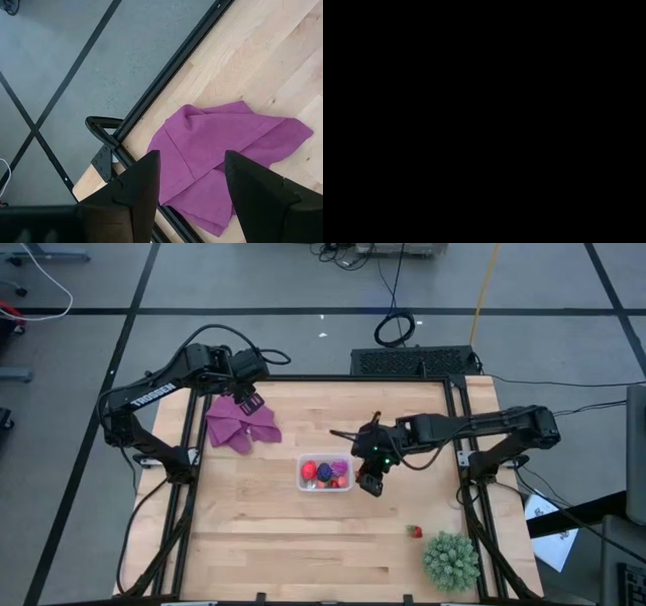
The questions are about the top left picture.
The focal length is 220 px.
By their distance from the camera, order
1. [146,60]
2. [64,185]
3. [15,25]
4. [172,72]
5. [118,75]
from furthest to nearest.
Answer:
1. [15,25]
2. [64,185]
3. [118,75]
4. [146,60]
5. [172,72]

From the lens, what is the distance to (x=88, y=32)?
1710 millimetres

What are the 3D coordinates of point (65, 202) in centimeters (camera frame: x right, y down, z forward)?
(-74.6, 63.5, 174.7)

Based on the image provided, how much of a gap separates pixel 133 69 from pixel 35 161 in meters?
1.23

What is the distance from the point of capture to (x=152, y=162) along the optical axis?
0.09 m

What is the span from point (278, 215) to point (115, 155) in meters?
0.42

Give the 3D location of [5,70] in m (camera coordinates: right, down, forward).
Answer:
(-1.519, -0.491, 2.208)

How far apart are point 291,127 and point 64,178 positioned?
1.79 m

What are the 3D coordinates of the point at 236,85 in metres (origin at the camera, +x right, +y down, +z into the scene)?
(0.130, -0.062, 0.371)

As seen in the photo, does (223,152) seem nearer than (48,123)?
Yes

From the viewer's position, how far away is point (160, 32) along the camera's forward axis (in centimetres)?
139.8

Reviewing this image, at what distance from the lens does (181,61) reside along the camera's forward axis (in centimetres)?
40.9

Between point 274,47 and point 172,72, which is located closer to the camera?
point 274,47

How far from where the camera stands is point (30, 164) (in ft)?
6.46

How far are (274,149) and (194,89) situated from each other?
6.72 inches

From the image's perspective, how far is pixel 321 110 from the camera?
0.31 meters

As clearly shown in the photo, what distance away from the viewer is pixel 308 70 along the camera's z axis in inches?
12.68

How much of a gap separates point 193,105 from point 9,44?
2448 millimetres

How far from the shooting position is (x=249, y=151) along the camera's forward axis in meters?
0.34

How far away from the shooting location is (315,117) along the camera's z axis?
0.32 metres

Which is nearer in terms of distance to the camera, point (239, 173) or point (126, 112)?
point (239, 173)

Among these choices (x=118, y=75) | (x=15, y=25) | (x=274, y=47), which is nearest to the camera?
(x=274, y=47)

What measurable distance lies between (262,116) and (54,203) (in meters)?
1.92
